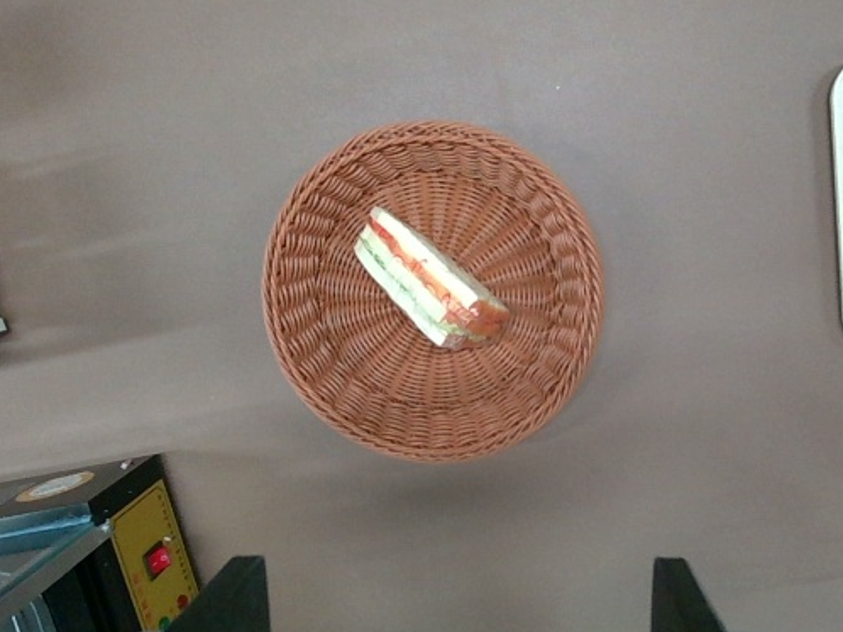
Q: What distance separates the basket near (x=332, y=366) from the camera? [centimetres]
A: 60.9
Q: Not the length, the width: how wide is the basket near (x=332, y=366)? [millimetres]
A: 291
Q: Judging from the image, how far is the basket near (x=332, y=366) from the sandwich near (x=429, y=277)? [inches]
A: 6.2
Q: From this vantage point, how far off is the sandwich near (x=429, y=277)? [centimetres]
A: 51.3
